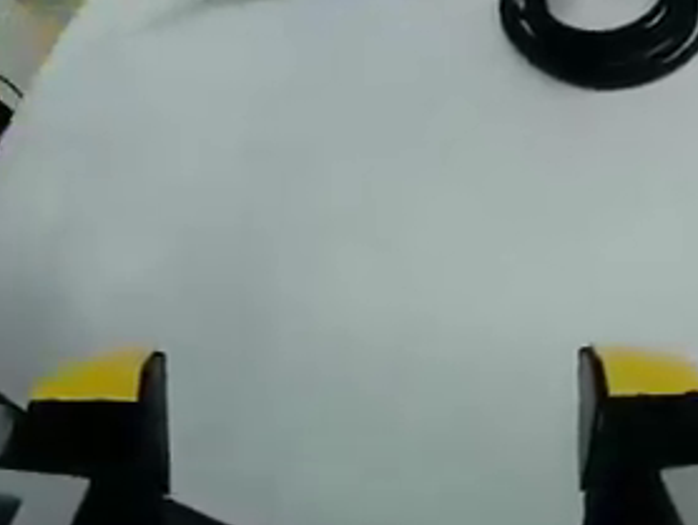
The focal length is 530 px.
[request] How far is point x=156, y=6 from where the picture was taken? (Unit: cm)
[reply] 46.7 cm
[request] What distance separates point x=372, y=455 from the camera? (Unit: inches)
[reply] 7.6 in
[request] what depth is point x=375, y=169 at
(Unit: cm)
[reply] 24.5 cm
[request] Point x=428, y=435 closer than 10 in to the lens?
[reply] yep
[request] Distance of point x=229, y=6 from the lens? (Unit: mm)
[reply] 387 mm
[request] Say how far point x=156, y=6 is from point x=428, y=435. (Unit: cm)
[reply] 47.9 cm
